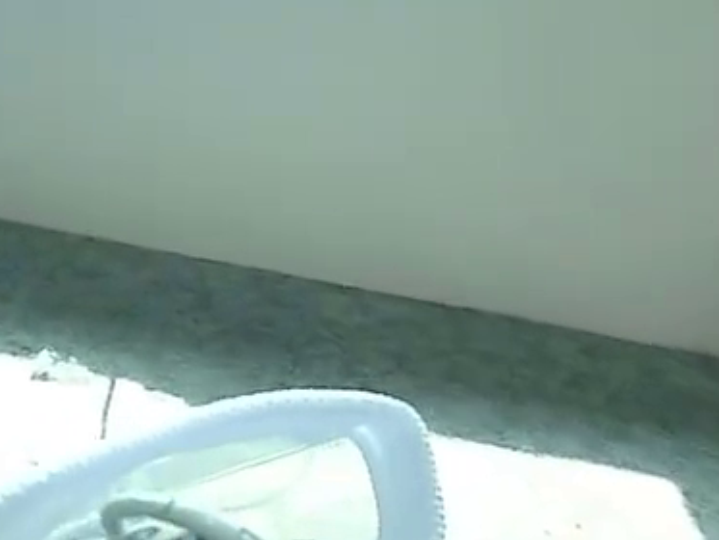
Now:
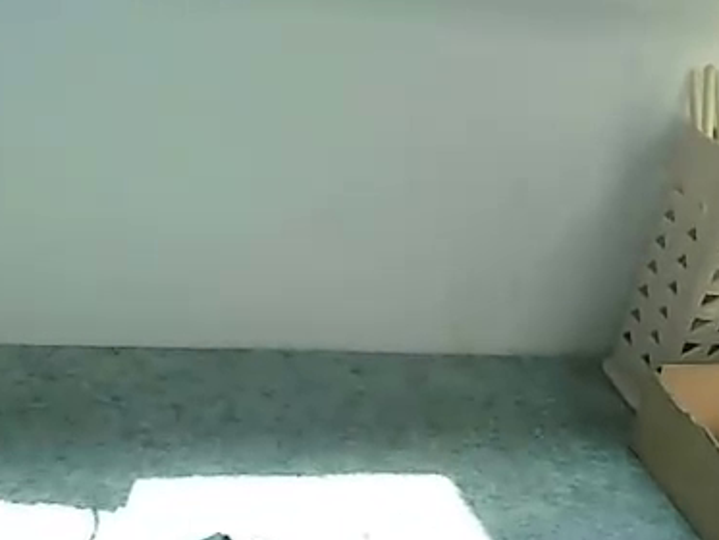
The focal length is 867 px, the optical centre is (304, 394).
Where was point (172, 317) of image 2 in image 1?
[404, 264]
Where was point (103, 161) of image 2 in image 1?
[371, 94]
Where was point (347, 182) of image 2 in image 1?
[622, 149]
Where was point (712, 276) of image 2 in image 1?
out of view
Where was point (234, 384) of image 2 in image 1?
[455, 343]
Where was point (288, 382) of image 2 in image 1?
[511, 351]
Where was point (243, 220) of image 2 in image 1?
[500, 175]
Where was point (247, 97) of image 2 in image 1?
[536, 45]
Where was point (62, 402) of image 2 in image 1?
[286, 331]
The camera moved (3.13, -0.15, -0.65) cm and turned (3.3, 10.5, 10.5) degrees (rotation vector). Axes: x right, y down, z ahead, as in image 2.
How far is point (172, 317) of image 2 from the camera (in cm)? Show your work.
Same point in image 1: (404, 264)
Lens distortion: small
Without the rotation = (404, 264) rotated by (-3.3, -10.5, -10.5) degrees = (225, 313)
Shift in x = 225 - 172 = 53 px
Pixels from centre = 225 - 304 = -79 px
Depth = (focal length * move right - pixels from centre * move ahead) / shift = (867 * 3.13 - (-79) * (-0.65)) / 53 = (2713.71 - 51.35) / 53 = 2662.36 / 53 = 50.2 cm
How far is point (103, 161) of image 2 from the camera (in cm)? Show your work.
Same point in image 1: (371, 94)
Lens distortion: small
Without the rotation = (371, 94) rotated by (-3.3, -10.5, -10.5) degrees = (162, 154)
Shift in x = 162 - 103 = 59 px
Pixels from centre = 162 - 304 = -142 px
Depth = (focal length * move right - pixels from centre * move ahead) / shift = (867 * 3.13 - (-142) * (-0.65)) / 59 = (2713.71 - 92.3) / 59 = 2621.41 / 59 = 44.4 cm
